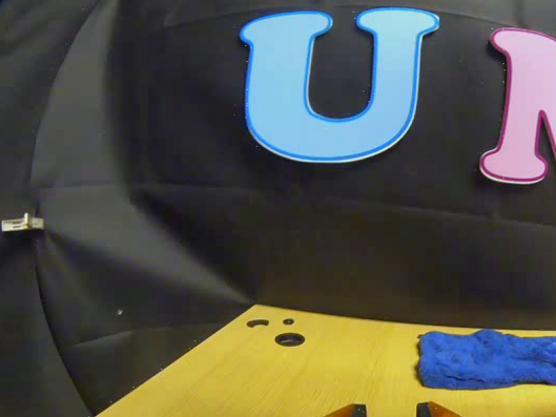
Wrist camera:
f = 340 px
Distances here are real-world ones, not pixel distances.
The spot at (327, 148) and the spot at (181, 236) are 38 cm apart.
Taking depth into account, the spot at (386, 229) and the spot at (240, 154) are 31 cm apart.
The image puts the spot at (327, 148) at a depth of 56 cm.
